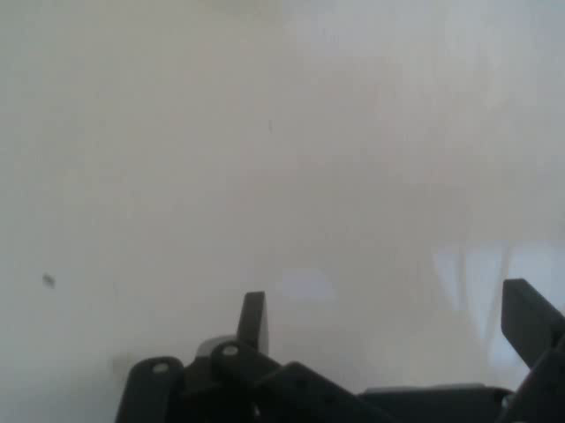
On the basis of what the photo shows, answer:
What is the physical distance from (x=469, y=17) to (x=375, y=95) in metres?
0.08

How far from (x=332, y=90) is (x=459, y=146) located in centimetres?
8.9

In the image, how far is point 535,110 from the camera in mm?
344

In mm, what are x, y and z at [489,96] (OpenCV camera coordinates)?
(132, -73, 344)

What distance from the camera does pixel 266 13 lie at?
0.34 metres

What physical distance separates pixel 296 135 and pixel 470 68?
0.391 feet

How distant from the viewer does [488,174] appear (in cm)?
34.3

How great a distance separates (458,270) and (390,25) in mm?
163

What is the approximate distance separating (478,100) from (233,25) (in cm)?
16.3

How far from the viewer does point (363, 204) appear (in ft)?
1.12

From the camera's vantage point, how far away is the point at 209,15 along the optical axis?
1.117 feet

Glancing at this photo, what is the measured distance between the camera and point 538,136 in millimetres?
344

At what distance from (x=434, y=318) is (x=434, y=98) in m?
0.14

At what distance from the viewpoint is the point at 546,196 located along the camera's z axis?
1.125 ft

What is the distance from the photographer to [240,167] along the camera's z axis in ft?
1.11

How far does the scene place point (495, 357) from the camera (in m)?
0.34

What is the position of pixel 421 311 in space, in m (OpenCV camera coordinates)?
(0.088, 0.064, 0.340)

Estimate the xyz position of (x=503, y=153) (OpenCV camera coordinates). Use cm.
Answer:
(14.0, -3.7, 34.3)
